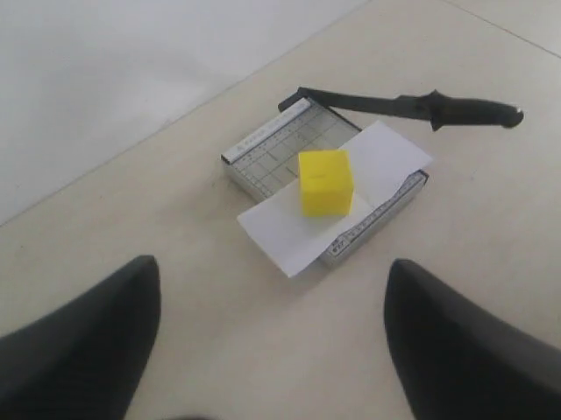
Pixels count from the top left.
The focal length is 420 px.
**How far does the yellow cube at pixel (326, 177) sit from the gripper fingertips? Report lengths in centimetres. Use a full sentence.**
The Euclidean distance from the gripper fingertips to the yellow cube at pixel (326, 177) is 39.4 cm.

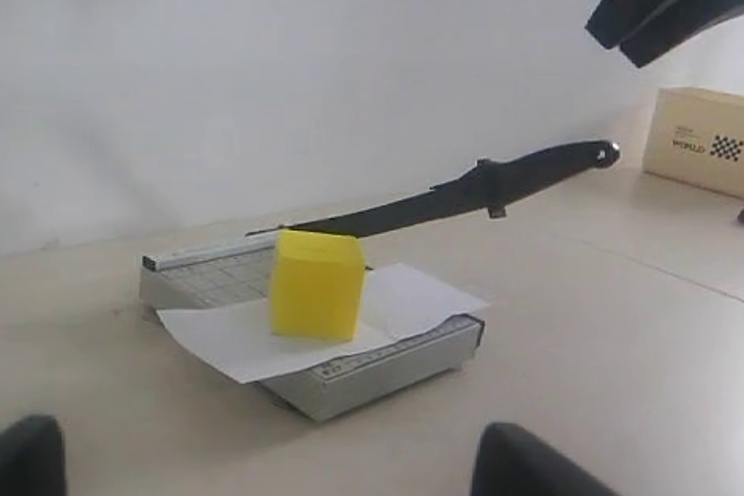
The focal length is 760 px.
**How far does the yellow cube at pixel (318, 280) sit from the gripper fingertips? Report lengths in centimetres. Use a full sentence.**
The Euclidean distance from the gripper fingertips to the yellow cube at pixel (318, 280) is 41.8 cm.

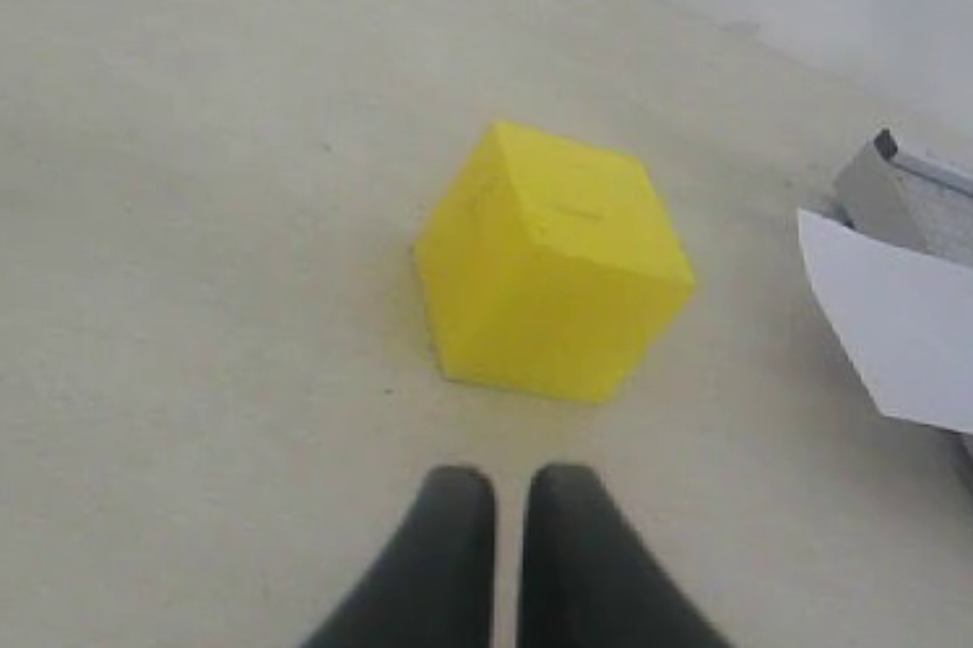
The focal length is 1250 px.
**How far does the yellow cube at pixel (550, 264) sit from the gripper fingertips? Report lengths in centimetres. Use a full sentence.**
The Euclidean distance from the gripper fingertips to the yellow cube at pixel (550, 264) is 24.6 cm.

